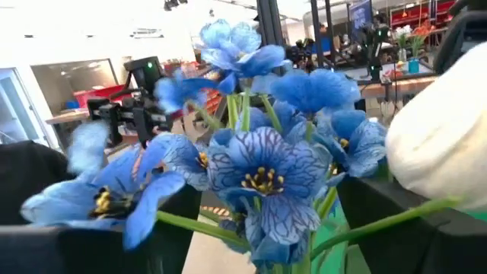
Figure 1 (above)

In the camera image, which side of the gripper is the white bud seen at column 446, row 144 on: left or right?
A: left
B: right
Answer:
B
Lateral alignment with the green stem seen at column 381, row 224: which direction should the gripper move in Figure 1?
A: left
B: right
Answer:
B
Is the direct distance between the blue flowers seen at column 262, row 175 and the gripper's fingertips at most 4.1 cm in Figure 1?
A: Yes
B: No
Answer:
A
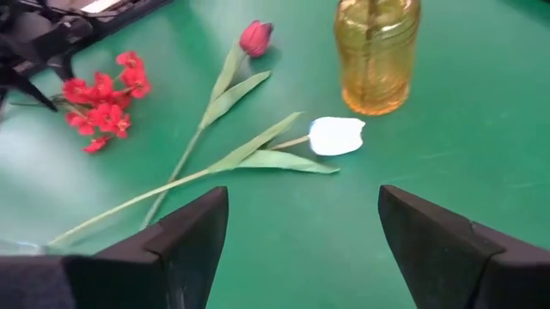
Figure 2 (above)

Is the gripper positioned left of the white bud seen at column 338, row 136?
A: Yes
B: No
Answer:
A
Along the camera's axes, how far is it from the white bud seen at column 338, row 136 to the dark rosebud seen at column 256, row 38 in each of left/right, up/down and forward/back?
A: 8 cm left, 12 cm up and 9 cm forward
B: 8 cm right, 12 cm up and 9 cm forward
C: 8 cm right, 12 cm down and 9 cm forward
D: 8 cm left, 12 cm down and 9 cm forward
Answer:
A
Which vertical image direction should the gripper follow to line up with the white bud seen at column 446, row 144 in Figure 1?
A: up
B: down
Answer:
A
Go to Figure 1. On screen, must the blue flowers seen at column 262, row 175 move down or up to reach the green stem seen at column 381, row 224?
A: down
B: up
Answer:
A
